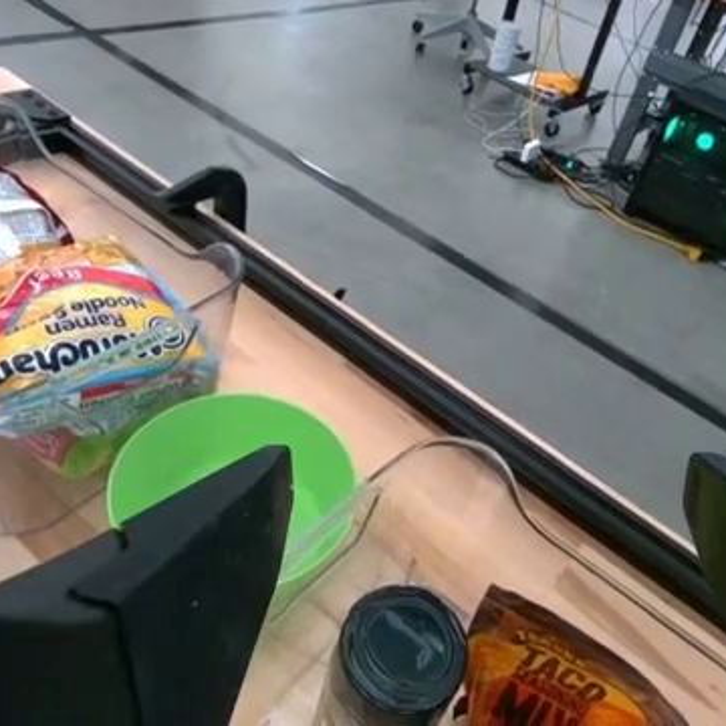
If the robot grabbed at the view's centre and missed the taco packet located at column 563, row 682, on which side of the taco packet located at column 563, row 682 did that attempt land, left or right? Left
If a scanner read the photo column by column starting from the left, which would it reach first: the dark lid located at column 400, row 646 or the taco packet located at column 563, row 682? The dark lid
